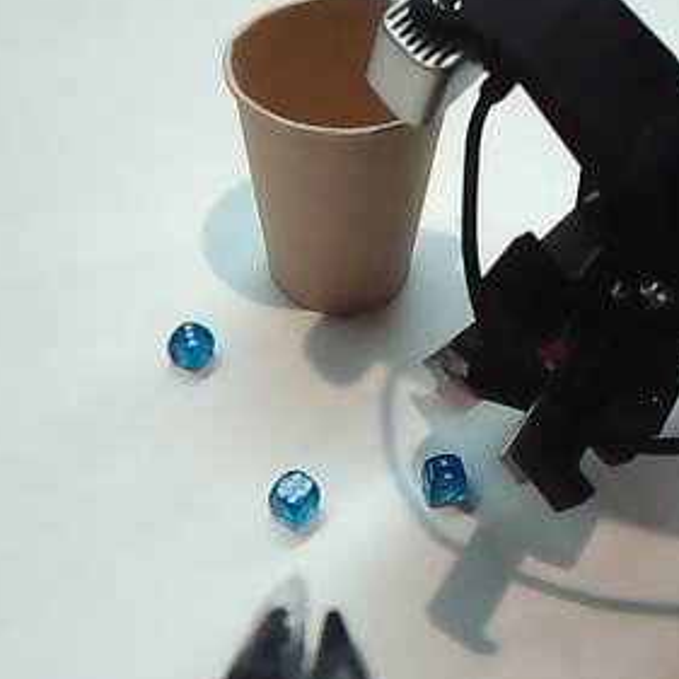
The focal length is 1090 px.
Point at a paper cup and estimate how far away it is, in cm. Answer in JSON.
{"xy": [341, 170], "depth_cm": 33.0}
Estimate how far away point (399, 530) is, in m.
0.329
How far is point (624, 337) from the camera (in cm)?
26.8
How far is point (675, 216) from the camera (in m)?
0.262
